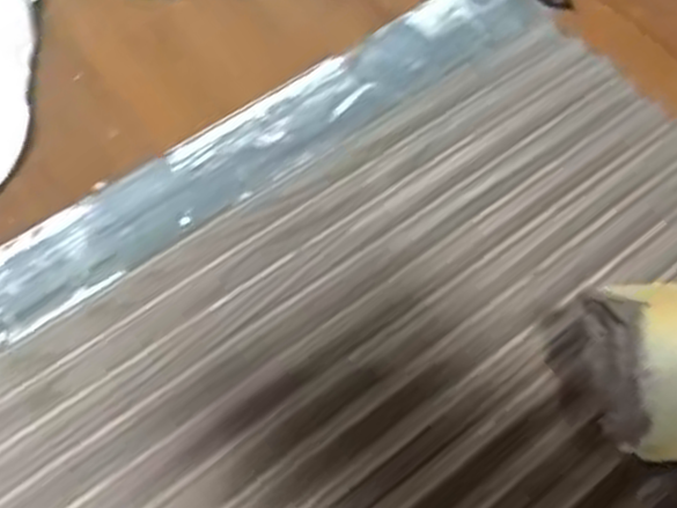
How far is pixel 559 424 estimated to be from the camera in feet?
1.384

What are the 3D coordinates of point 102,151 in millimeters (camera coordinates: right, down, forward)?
(-142, -62, 548)

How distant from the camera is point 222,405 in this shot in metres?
0.418

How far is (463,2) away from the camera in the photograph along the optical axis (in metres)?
0.572

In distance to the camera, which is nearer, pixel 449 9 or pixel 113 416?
pixel 113 416

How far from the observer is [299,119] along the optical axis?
52.0 cm

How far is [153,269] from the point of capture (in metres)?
0.457

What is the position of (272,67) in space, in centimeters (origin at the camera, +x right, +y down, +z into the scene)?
(-4.3, -12.1, 59.3)

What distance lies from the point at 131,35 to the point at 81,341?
247mm

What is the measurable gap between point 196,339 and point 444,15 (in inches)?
10.38

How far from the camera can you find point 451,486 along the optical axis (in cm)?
41.1

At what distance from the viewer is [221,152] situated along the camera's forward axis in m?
0.506

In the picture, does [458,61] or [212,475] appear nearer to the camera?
[212,475]

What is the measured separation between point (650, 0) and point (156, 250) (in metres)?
0.375

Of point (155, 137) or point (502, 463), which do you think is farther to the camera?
point (155, 137)

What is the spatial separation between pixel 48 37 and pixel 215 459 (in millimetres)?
328

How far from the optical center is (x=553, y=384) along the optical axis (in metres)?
0.429

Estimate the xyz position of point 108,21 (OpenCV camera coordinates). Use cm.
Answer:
(-15.5, -15.6, 60.4)

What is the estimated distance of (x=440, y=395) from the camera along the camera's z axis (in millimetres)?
430

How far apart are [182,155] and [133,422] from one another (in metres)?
0.154

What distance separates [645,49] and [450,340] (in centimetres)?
27.8
